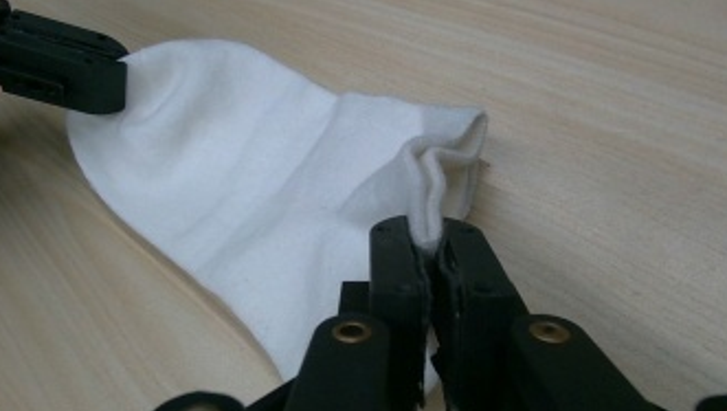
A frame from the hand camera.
distance from the surface at (211, 137) to the surface at (556, 240):
12.8 centimeters.
the surface at (14, 348) → the surface at (519, 341) length:
19.4 centimeters.
straight-line distance the surface at (607, 269) to the surface at (348, 379):
9.1 centimeters.
